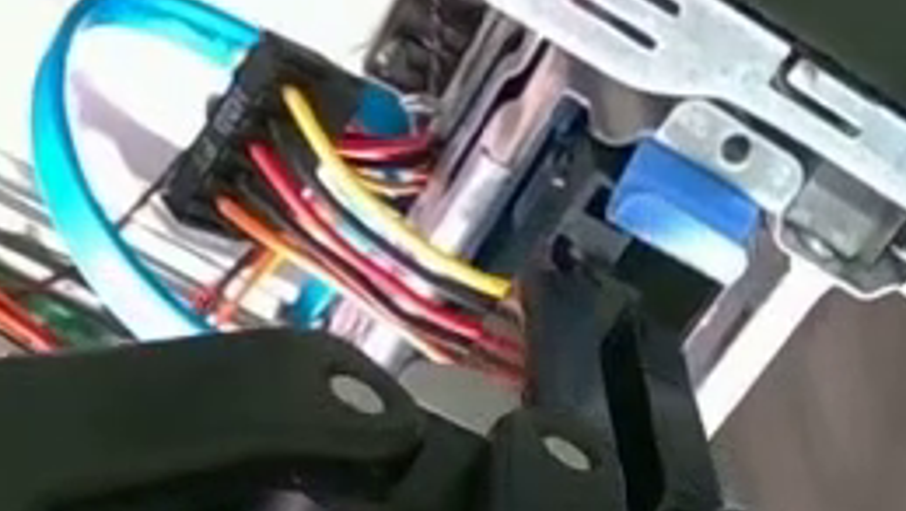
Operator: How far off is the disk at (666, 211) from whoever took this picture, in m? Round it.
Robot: 0.15 meters
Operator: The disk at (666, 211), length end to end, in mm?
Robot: 17 millimeters
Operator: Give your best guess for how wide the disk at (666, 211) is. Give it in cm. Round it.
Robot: 1 centimeter
